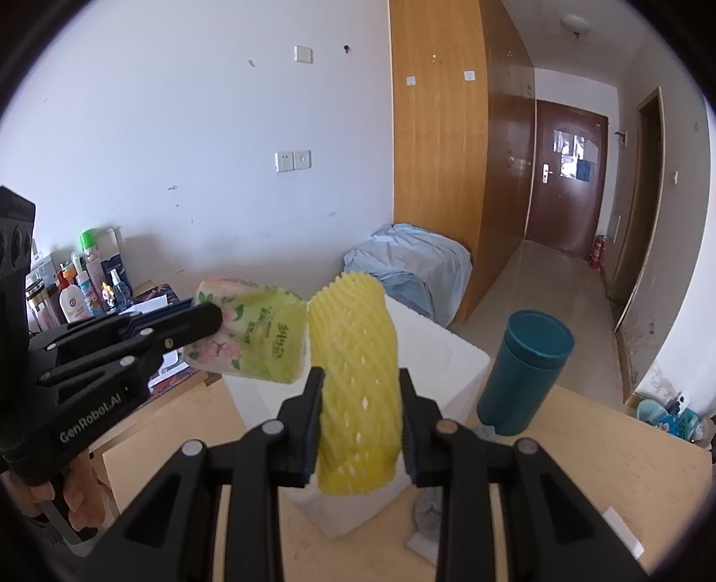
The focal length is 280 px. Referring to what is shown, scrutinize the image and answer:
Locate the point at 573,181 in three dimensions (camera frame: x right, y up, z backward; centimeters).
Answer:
(278.9, 159.4, -246.2)

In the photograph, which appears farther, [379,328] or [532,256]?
[532,256]

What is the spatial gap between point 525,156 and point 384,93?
184.7cm

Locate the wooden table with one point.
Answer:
[627, 448]

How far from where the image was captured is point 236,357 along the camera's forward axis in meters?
0.149

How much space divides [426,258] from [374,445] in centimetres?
135.7

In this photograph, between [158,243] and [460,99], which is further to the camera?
[460,99]

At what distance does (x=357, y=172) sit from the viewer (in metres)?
1.348

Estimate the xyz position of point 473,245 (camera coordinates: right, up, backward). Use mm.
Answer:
(665, 345, -1472)

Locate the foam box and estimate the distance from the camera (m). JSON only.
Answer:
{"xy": [448, 358], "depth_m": 0.207}

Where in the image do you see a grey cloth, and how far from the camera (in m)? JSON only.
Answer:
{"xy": [430, 506], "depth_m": 0.222}

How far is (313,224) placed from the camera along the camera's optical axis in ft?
4.156

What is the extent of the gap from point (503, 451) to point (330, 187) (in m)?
1.353

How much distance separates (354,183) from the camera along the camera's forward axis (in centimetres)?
136.2

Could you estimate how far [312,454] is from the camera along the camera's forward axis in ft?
0.252

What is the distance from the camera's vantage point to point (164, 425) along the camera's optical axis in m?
0.309

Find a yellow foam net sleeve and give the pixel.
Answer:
(358, 372)

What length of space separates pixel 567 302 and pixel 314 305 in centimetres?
258.7

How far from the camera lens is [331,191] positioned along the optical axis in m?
1.272

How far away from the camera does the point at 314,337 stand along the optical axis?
0.132 metres

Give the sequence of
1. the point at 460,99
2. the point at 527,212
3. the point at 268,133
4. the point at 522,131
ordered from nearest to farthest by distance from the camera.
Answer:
the point at 268,133 < the point at 460,99 < the point at 522,131 < the point at 527,212

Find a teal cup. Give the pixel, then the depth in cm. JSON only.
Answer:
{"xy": [524, 372], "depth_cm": 24.8}
